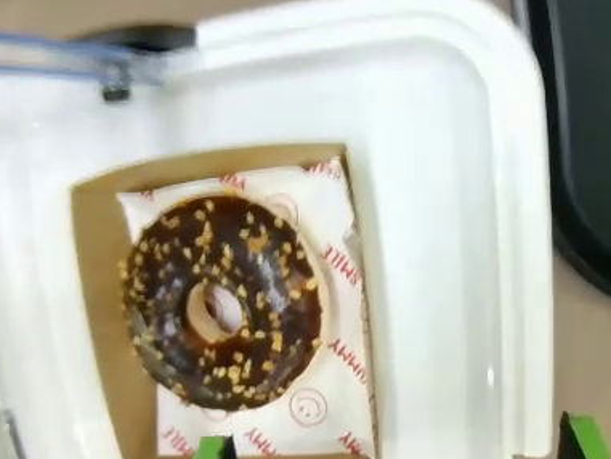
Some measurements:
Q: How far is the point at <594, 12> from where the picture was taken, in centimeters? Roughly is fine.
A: 19
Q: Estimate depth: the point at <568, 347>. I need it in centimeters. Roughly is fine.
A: 22
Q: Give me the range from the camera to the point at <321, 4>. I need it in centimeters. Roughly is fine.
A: 21
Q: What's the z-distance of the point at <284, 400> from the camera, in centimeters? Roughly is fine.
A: 26
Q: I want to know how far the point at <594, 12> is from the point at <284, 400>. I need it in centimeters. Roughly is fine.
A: 21
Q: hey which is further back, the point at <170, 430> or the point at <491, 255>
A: point at <170, 430>
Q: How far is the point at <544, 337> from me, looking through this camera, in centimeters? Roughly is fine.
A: 19
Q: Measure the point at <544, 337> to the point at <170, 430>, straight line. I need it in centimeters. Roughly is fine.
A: 18
